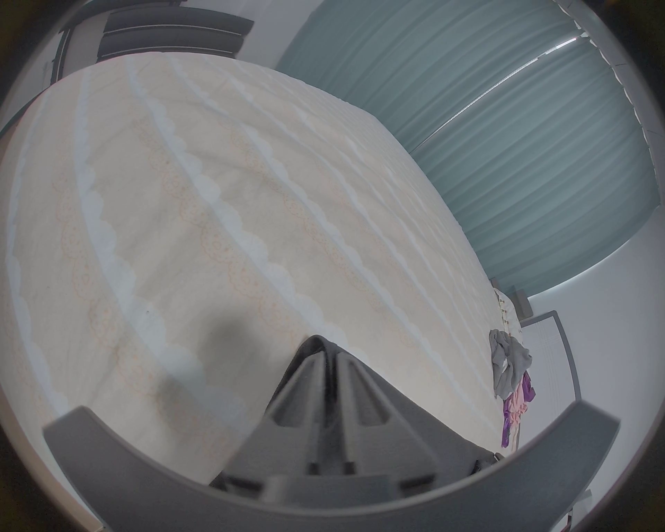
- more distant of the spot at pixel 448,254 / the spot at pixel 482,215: the spot at pixel 482,215
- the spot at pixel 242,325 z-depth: 9 cm
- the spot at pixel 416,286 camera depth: 23 cm
